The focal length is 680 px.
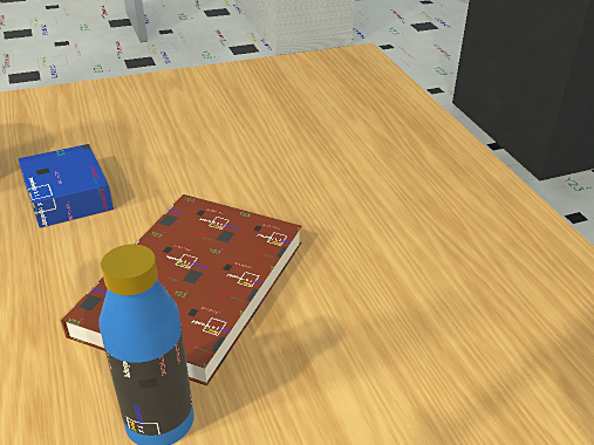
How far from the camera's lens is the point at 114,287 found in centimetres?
38.9

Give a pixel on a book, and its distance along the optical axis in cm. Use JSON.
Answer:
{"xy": [204, 276], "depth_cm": 57.4}

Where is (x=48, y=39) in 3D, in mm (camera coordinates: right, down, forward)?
(-953, -704, 2697)

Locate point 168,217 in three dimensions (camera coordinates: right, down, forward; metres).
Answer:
(-0.119, -0.005, 0.639)

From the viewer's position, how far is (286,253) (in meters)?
0.612

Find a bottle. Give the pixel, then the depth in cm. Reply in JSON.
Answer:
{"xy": [144, 349], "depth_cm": 40.7}

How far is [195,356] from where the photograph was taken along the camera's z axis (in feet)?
1.656

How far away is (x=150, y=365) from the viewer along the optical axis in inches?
16.41

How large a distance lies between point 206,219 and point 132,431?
0.748ft

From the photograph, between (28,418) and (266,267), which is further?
(266,267)

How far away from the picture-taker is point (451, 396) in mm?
501

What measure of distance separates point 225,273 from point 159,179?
19.0 cm

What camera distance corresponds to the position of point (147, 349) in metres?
0.408

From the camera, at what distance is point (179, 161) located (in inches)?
29.66

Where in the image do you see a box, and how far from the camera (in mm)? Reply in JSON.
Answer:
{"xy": [66, 185], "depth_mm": 661}

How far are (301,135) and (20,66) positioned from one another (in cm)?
202.5

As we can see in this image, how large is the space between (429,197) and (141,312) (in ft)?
1.276

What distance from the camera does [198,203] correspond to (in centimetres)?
65.7
